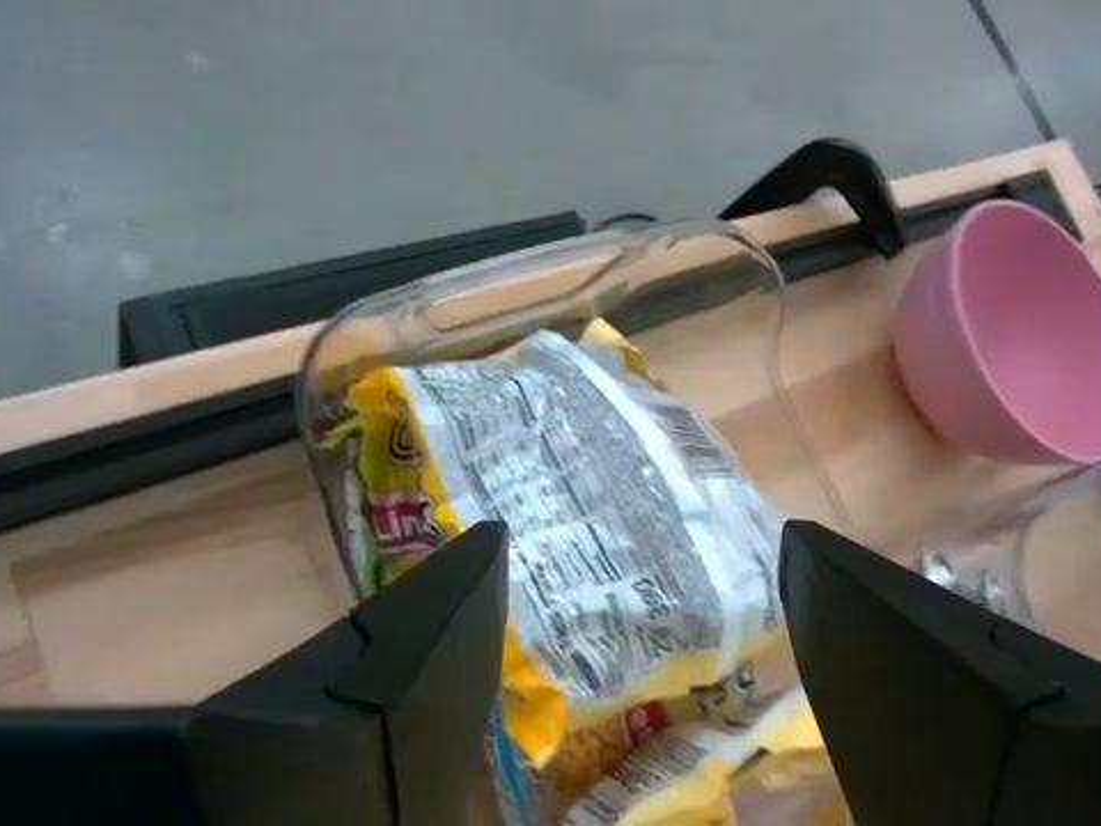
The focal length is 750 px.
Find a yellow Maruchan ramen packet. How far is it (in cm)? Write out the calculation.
Position in the image: (537, 437)
Opposite edges: (412, 368), (704, 685)
Size in pixels = sqrt((704 - 412)**2 + (685 - 368)**2) = 431 px
Physical size ~ 12.2 cm
Distance = focal length * physical size / size in pixels = 750 * 12.2 / 431 = 21.2 cm
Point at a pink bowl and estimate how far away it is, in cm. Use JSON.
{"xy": [1017, 354], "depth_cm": 44.6}
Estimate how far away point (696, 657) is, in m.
0.20
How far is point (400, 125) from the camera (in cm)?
131.0
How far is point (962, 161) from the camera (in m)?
2.07
